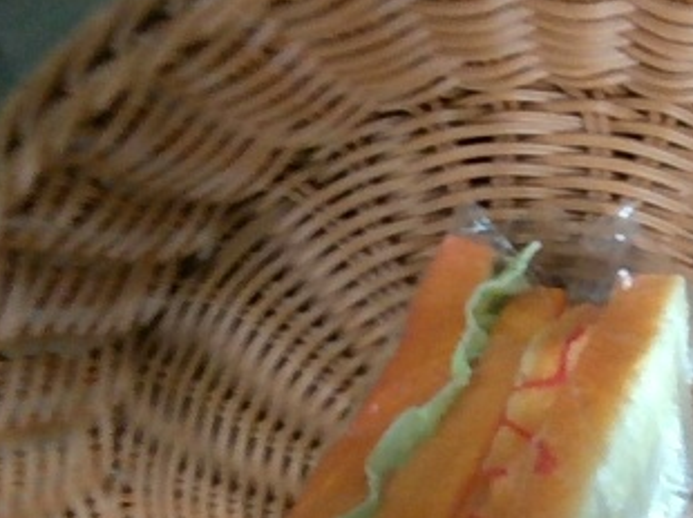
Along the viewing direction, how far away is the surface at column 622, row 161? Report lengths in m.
approx. 0.185m

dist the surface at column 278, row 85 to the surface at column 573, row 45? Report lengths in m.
approx. 0.061m

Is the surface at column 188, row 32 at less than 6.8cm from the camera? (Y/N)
N

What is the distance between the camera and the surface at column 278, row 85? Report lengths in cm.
approx. 18.4cm

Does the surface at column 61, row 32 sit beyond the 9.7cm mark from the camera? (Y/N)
Y

